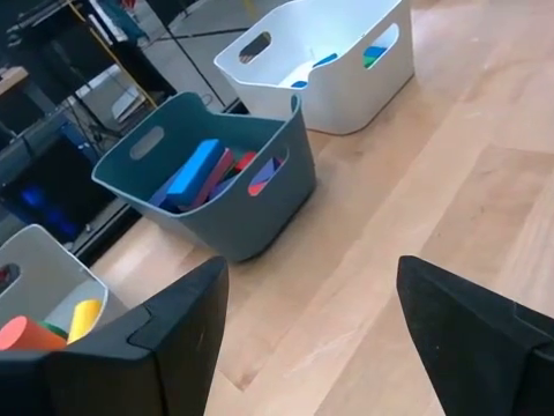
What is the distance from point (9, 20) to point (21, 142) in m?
0.85

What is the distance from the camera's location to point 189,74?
11.157ft

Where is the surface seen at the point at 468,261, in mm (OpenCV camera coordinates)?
(119, 33, 232)

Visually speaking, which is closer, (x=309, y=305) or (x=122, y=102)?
(x=309, y=305)

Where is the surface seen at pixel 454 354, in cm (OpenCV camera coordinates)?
(3.6, 3.0, 7.6)

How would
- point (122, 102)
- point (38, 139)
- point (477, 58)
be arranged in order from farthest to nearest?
1. point (122, 102)
2. point (38, 139)
3. point (477, 58)

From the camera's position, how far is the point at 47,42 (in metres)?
2.56

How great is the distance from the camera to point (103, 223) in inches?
16.68

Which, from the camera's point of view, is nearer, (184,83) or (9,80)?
(9,80)

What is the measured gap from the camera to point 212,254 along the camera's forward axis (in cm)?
33.4

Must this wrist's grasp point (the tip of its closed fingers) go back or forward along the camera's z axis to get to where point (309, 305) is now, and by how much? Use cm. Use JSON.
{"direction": "forward", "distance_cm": 14.8}

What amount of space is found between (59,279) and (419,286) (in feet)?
1.23

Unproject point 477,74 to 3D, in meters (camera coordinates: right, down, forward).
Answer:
(0.190, -0.127, 0.355)

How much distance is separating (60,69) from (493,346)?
3170mm

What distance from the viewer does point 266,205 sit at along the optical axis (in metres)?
0.29

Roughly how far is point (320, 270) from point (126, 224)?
0.26 meters

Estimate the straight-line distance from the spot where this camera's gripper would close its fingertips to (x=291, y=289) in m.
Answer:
0.17

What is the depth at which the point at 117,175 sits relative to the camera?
15.21 inches

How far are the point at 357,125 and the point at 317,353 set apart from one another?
222 millimetres

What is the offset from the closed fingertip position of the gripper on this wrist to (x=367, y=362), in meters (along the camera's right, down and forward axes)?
(0.043, 0.069, 0.106)

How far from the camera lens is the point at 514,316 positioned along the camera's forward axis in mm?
67

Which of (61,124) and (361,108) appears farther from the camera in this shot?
(61,124)

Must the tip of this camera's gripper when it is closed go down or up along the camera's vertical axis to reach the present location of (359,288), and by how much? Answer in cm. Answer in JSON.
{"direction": "down", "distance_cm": 3.4}

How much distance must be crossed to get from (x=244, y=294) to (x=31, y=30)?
3009 millimetres

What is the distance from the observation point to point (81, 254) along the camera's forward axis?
15.79 inches

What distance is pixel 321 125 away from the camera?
0.38 meters

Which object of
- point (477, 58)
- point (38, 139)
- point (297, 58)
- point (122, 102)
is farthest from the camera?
point (122, 102)
